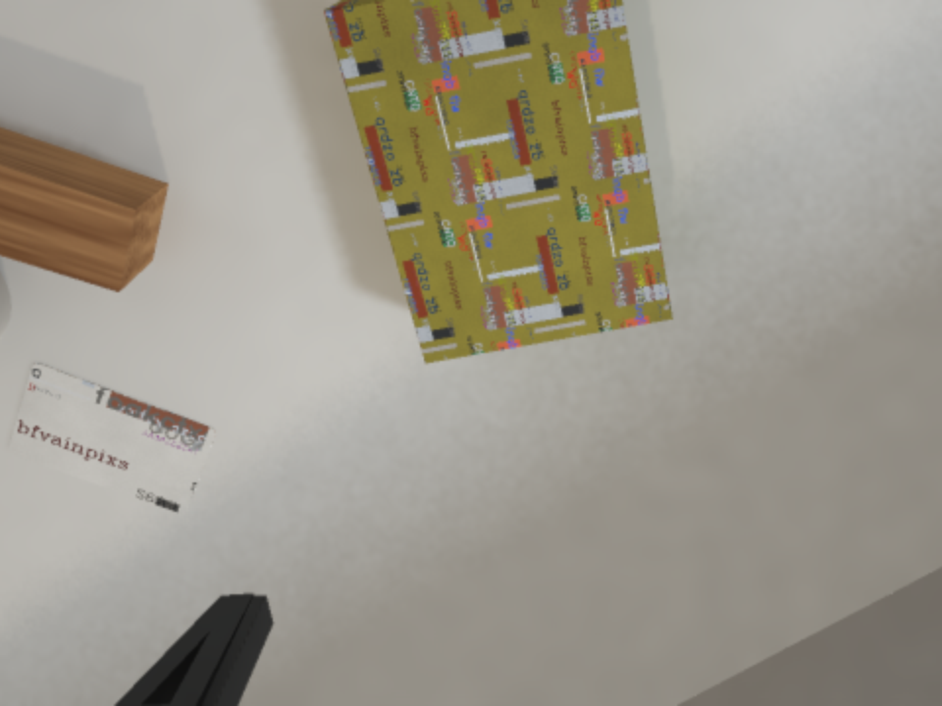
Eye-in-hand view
Which one is the hand closer to, the box near (505, 167) or the block near (63, 208)?
the box
left or right of the jaws: point (16, 48)
left
Distance, please: fingertips to point (356, 99). A rough figure will do.
11 inches
